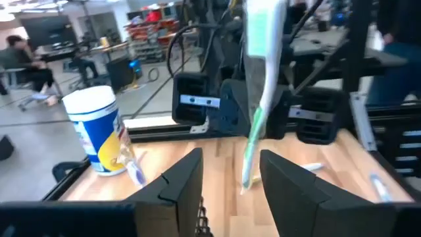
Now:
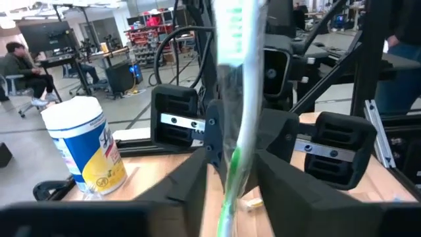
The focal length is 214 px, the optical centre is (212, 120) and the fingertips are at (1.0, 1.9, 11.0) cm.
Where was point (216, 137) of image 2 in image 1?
[230, 109]
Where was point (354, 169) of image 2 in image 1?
[332, 128]
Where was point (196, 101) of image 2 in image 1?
[208, 85]
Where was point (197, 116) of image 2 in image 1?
[210, 95]
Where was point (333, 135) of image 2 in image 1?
[317, 104]
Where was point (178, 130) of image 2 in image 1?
[194, 108]
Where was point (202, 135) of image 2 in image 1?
[215, 111]
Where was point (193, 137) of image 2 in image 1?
[206, 113]
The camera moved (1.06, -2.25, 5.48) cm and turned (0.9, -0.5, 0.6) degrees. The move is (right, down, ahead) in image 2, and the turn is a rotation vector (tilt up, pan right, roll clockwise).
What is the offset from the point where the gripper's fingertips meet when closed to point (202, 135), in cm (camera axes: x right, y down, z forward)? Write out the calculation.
In image 1: (215, 111)
Lens distortion: small
Without the rotation = (215, 111) rotated by (-0.9, 0.5, -0.6) degrees = (217, 114)
Disparity in y = 114 - 135 = -21 px
Pixels from centre = 114 - 120 = -6 px
Depth = (focal length * move down - pixels from centre * move ahead) / disparity = (214 * (-2.25) - (-6) * 5.48) / (-21) = (-481.5 - (-32.88)) / (-21) = -448.62 / (-21) = 21.4 cm
Right of the camera = (x - centre x) * depth / focal length = (202 - 212) * 21.4 / 214 = -1.0 cm
Down from the camera = (y - centre y) * depth / focal length = (135 - 120) * 21.4 / 214 = 1.5 cm
From the fingertips = (right, down, depth) - fingertips = (-1.0, 1.5, 21.4) - (1.0, 1.9, 11.0) = (-2.0, -0.4, 10.4) cm
Between the fingers? no
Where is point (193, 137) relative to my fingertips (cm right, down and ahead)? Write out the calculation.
In image 1: (206, 113)
Lens distortion: small
Without the rotation = (206, 113) rotated by (-0.9, 0.5, -0.6) degrees = (208, 116)
Disparity in y = 116 - 137 = -21 px
Pixels from centre = 116 - 120 = -4 px
Depth = (focal length * move down - pixels from centre * move ahead) / disparity = (214 * (-2.25) - (-4) * 5.48) / (-21) = (-481.5 - (-21.92)) / (-21) = -459.58 / (-21) = 21.9 cm
Right of the camera = (x - centre x) * depth / focal length = (193 - 212) * 21.9 / 214 = -1.9 cm
Down from the camera = (y - centre y) * depth / focal length = (137 - 120) * 21.9 / 214 = 1.7 cm
From the fingertips = (right, down, depth) - fingertips = (-1.9, 1.7, 21.9) - (1.0, 1.9, 11.0) = (-2.9, -0.2, 10.9) cm
Between the fingers? no
